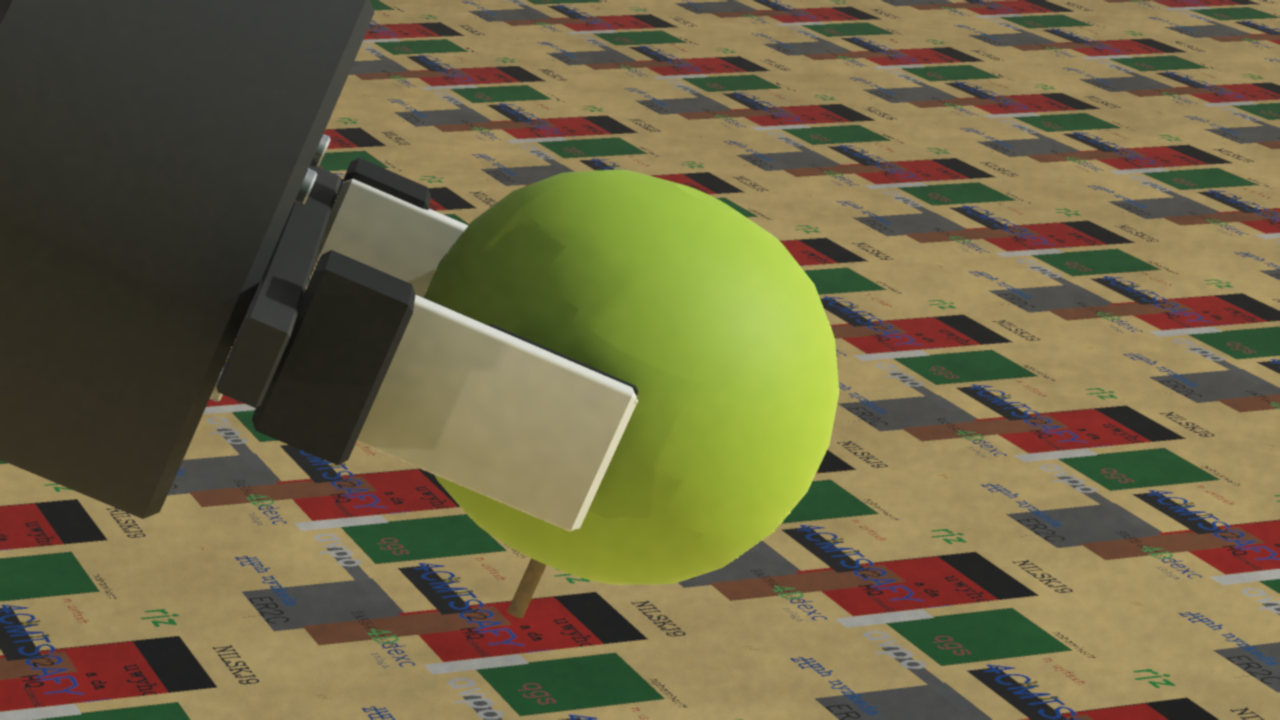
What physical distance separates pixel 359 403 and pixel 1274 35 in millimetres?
2169

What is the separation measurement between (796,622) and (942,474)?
20.3 centimetres

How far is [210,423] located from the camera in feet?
4.944

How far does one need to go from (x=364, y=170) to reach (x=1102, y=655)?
31.04 inches

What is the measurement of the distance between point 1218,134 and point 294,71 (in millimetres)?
1782

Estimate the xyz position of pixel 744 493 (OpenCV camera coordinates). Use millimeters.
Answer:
(14, 19, 469)

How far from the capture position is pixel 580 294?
0.462 metres

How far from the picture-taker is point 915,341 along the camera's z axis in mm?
1678

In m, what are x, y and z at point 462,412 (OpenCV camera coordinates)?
(-0.024, 0.007, 0.452)

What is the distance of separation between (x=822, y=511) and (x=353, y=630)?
0.242m

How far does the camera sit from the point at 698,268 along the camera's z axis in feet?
1.527

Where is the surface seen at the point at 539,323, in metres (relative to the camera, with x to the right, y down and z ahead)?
(-0.014, -0.005, 0.462)

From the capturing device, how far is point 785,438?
0.471 meters

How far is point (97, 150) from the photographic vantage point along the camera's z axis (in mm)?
442

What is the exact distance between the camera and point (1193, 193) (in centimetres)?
201.5

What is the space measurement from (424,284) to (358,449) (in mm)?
964

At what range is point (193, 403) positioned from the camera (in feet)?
1.475

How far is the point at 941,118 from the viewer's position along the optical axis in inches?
86.58
